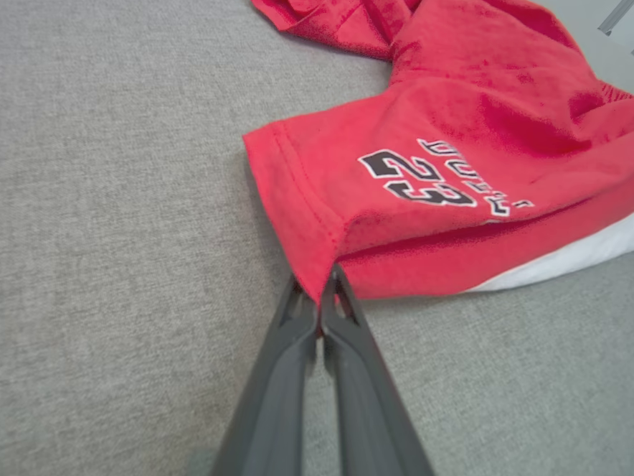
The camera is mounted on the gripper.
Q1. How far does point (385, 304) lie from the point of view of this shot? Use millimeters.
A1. 145

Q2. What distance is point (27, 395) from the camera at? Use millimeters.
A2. 100

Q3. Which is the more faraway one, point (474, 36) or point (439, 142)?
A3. point (474, 36)

